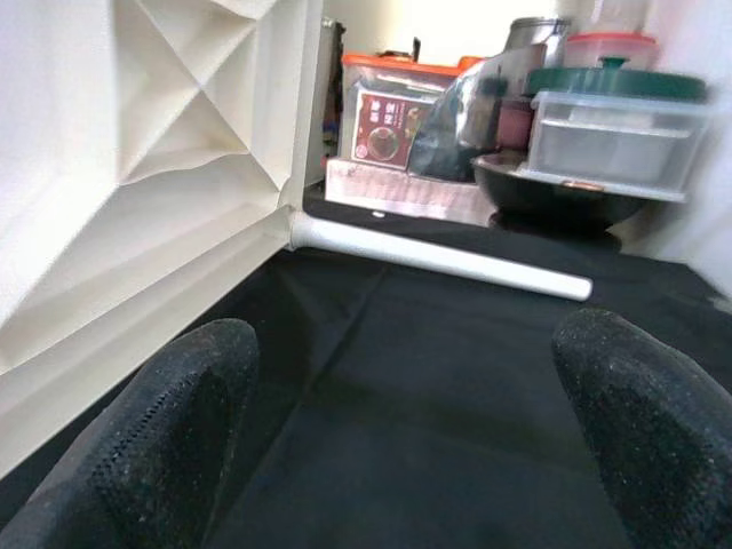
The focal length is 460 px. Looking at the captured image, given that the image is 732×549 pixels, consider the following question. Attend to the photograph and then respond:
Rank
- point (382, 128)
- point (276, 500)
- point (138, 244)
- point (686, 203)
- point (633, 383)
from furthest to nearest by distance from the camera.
point (382, 128) > point (686, 203) > point (138, 244) > point (276, 500) > point (633, 383)

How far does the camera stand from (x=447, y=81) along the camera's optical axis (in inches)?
43.71

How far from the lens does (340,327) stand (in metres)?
0.43

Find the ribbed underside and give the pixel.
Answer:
[172,148]

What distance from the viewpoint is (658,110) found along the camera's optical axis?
2.318ft

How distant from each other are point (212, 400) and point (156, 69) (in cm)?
27.0

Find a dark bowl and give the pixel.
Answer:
[561,201]

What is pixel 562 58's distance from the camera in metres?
1.15

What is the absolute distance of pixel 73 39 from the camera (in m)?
0.23

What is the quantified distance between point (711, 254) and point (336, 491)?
633mm

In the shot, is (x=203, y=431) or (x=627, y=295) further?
(x=627, y=295)

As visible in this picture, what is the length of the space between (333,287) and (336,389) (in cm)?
17.8

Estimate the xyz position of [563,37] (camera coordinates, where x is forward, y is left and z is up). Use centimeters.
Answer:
(121.6, -52.0, 61.2)

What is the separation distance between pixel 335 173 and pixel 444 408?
37.94 inches

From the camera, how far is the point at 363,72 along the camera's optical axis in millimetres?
1160

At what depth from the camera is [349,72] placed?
116.9cm

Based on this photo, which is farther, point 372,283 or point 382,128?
point 382,128

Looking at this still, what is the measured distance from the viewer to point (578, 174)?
2.569ft

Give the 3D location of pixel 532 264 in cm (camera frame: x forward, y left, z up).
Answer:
(61.3, -22.1, 0.6)
